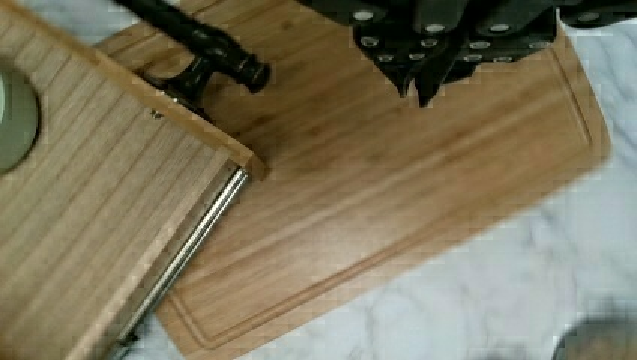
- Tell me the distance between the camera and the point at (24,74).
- About 38.4 cm
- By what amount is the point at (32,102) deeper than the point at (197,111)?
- About 5.2 cm
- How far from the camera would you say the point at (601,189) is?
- About 40.5 cm
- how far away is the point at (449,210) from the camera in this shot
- About 39.6 cm
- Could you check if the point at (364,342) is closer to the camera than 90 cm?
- Yes
